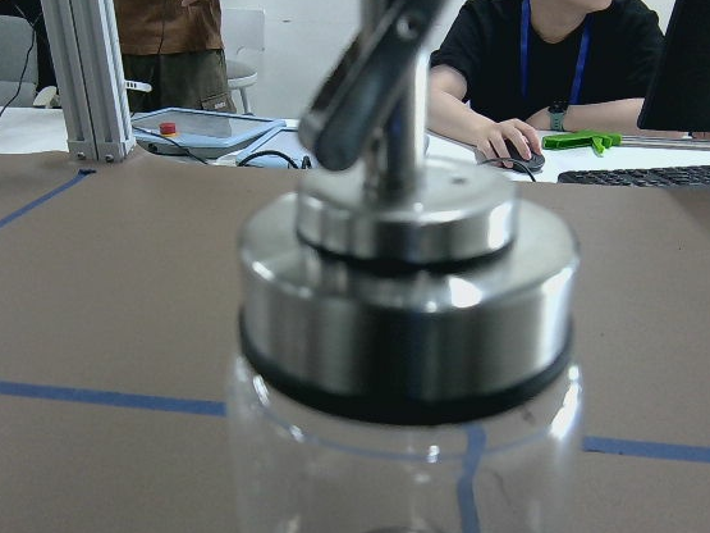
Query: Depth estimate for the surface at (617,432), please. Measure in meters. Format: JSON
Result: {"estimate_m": 0.290}
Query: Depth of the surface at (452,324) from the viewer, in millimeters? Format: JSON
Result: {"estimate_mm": 214}
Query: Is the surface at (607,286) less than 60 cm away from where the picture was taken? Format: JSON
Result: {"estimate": true}
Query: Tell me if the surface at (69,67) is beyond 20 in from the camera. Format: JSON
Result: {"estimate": true}
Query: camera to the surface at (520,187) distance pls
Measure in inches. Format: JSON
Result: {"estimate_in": 24.4}
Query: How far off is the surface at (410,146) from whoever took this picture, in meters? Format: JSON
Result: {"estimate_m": 0.184}
